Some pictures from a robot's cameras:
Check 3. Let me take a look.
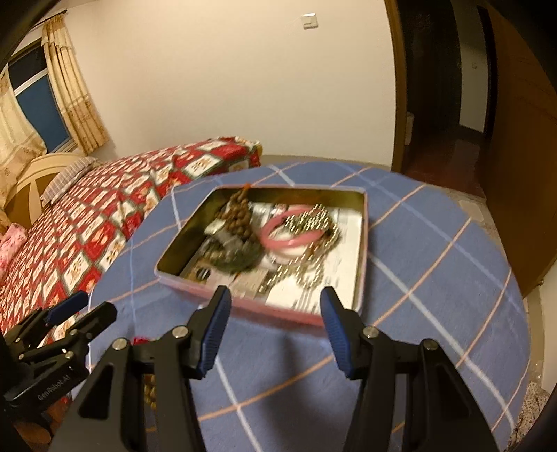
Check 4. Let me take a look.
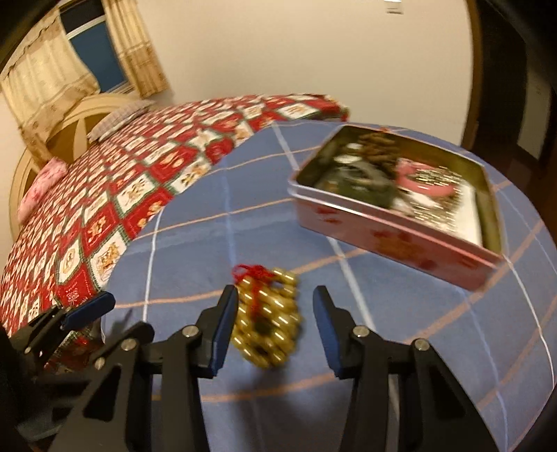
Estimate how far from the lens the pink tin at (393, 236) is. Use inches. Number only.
5.6

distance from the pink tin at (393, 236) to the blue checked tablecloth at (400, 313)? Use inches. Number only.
2.3

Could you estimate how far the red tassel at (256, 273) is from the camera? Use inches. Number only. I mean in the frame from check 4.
6.3

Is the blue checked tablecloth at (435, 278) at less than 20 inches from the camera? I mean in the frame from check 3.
Yep.

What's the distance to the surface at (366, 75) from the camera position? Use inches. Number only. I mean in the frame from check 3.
32.8

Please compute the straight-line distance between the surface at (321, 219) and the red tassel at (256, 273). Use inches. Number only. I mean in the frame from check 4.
2.8

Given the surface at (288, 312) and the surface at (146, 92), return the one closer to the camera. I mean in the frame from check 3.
surface at (288, 312)

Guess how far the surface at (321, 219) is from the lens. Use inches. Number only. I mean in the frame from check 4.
7.0

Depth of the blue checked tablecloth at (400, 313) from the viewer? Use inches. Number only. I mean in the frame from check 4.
5.1

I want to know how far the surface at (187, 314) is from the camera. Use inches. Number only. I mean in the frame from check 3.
8.1

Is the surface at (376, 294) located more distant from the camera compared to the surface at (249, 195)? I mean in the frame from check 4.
Nope.

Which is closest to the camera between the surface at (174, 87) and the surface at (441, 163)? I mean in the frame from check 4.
surface at (441, 163)

